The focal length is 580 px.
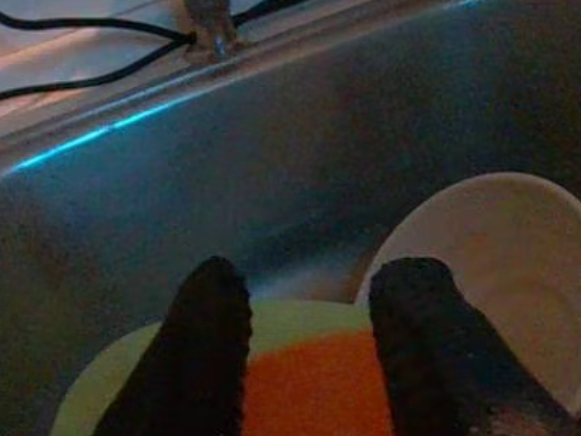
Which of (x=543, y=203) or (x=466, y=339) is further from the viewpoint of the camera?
(x=543, y=203)

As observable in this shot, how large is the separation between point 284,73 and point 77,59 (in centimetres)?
14.3

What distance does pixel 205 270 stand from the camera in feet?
0.314

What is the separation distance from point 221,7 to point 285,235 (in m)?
0.150

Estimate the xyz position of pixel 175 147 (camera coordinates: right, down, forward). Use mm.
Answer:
(-70, -42, 348)

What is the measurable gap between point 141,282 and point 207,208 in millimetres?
63

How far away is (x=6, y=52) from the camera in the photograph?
1.227ft

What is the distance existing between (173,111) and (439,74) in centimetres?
17.4

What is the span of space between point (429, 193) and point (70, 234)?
24.2 cm

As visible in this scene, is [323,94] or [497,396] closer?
[497,396]

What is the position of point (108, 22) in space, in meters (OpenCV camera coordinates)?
(-0.117, -0.125, 0.370)

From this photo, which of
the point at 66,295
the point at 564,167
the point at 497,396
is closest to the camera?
the point at 497,396

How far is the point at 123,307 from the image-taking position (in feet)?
1.170

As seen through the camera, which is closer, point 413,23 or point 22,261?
point 22,261

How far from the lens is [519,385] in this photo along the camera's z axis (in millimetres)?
64

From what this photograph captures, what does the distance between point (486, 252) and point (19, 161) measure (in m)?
0.262

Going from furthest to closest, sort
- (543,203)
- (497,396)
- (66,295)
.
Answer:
1. (66,295)
2. (543,203)
3. (497,396)

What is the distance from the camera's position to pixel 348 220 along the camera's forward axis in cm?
40.4

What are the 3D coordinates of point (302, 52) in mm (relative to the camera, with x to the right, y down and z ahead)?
(7, -102, 362)

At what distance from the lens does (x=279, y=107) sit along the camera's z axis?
36.4 centimetres

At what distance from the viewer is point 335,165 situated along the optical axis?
0.388 meters

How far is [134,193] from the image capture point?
1.132 ft

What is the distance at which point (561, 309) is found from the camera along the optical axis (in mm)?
265
